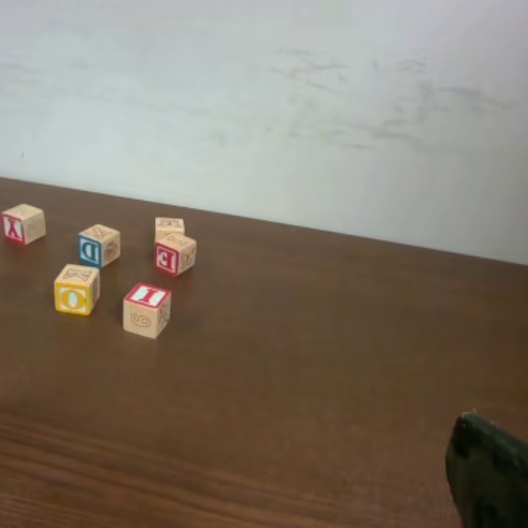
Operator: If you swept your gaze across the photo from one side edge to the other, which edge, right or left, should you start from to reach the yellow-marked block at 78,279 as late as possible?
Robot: Right
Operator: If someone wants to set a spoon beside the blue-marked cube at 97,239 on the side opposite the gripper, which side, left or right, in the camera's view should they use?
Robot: Left
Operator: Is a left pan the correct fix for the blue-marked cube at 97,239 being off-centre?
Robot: Yes
